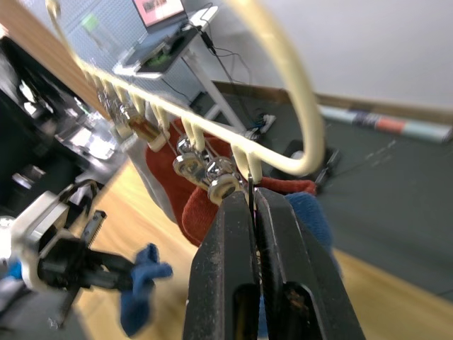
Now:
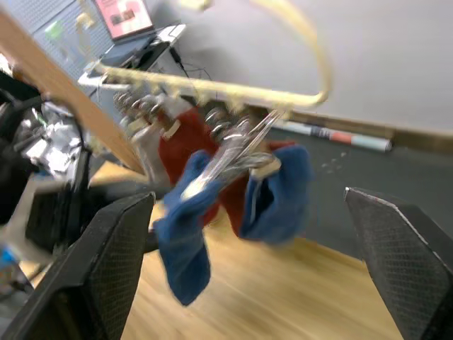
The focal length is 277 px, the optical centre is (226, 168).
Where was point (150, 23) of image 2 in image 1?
[181, 8]
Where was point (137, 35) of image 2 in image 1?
[169, 21]
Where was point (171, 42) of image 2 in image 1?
[203, 26]
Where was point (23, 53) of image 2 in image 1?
[42, 45]
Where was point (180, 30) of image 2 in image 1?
[212, 12]
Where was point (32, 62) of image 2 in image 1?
[51, 55]
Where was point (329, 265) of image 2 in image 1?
[376, 293]
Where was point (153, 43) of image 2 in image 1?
[184, 28]
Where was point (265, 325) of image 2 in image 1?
out of view
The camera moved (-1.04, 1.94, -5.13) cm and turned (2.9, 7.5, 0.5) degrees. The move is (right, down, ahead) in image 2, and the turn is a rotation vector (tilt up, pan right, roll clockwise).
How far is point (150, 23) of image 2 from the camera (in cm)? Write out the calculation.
Match in image 1: (181, 8)
Lens distortion: small
Corrected for the turn = (181, 8) rotated by (-2.9, -7.5, -0.5) degrees = (143, 22)
Parallax in x = 143 − 150 = -7 px, too small to triangulate
Depth by eye ≈ 121.5 cm
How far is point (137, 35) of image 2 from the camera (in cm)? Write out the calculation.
Match in image 1: (169, 21)
Lens distortion: small
Corrected for the turn = (169, 21) rotated by (-2.9, -7.5, -0.5) degrees = (131, 34)
Parallax in x = 131 − 137 = -6 px, too small to triangulate
Depth by eye ≈ 132.4 cm
